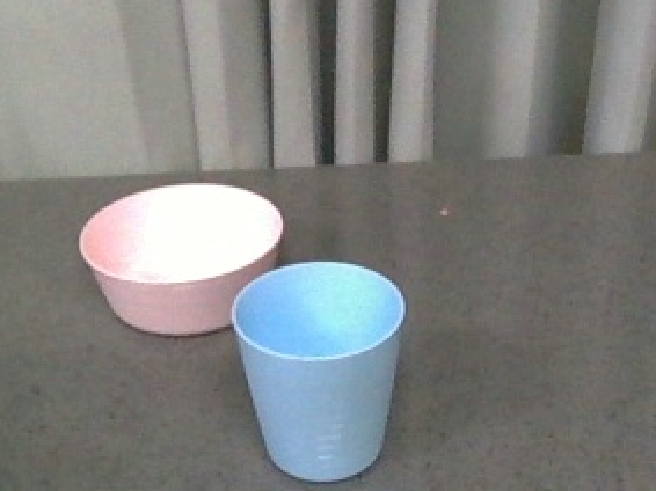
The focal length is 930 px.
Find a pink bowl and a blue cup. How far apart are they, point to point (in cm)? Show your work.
Pink bowl: pixel (172, 251), depth ≈ 59.5 cm
Blue cup: pixel (316, 320), depth ≈ 44.8 cm
Offset in the image plane ≈ 10.8 cm
Depth offset = 59.5 - 44.8 = 14.7 cm
Total distance = √(offset in the image plane² + depth offset²) = √(10.8² + 14.7²) = 18.2 cm
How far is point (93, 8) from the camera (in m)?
0.650
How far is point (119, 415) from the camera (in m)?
0.473
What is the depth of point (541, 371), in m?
0.500
